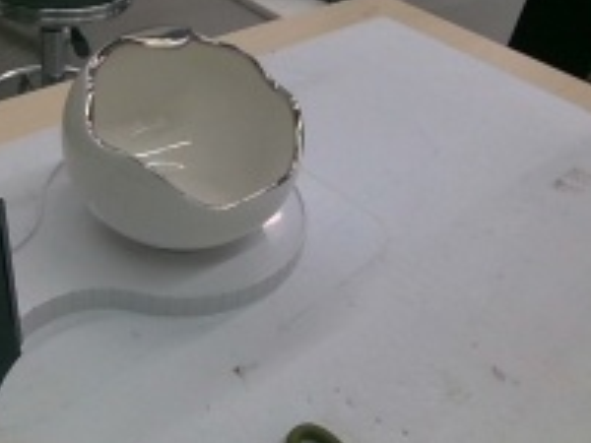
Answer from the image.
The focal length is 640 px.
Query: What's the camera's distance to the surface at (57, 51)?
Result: 135.5 centimetres
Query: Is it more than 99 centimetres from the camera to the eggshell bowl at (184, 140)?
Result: No
